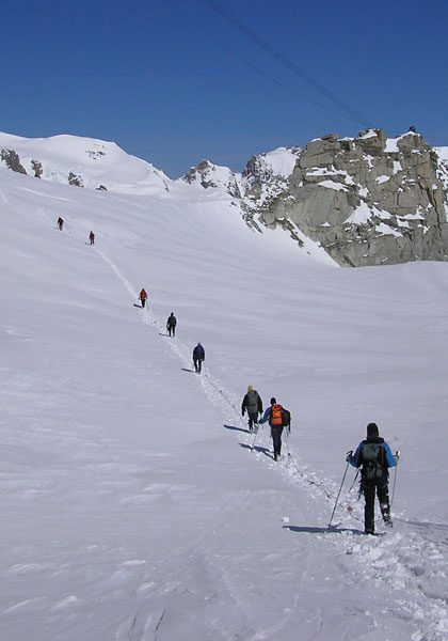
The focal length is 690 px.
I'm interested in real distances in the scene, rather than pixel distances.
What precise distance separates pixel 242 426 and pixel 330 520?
7.28 meters

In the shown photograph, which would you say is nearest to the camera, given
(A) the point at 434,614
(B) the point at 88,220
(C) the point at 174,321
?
(A) the point at 434,614

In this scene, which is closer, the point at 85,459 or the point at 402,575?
the point at 402,575

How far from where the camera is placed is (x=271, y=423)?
1324cm

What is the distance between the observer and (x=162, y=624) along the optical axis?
5.37m

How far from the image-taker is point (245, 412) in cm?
1733

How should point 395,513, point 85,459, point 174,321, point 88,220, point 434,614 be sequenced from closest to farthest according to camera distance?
point 434,614 < point 395,513 < point 85,459 < point 174,321 < point 88,220

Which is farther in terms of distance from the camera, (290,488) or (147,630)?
(290,488)

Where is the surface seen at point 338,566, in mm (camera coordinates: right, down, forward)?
(1099, 2357, 6574)

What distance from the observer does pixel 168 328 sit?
25.9 metres

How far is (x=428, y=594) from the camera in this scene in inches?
221

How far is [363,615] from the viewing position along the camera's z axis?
5.30 metres

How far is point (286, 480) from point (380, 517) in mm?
2711

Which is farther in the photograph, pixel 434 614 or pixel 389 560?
pixel 389 560

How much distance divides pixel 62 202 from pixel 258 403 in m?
42.5

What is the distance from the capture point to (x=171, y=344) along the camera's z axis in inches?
973

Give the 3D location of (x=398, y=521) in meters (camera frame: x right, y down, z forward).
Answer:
(2.18, 2.52, 8.58)

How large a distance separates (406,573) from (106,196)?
62530 mm

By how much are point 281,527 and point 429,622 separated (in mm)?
3290

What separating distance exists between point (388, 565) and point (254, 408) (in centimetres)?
866

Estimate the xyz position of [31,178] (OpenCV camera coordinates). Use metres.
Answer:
(-17.27, -12.68, 61.50)

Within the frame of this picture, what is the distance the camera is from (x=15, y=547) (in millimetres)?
7348

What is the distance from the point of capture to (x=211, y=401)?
17844mm
